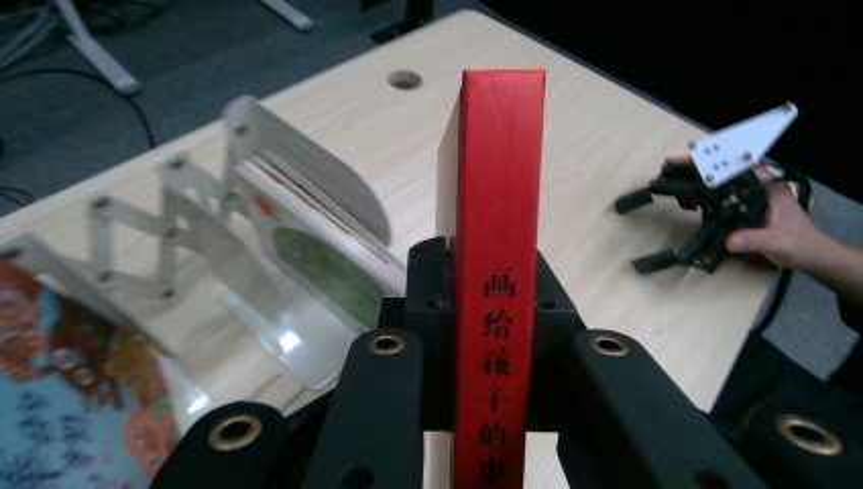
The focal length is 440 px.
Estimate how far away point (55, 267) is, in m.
0.257
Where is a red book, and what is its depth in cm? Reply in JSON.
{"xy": [501, 100], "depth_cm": 6.6}
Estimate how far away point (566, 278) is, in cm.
45.3
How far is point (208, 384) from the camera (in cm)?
35.4
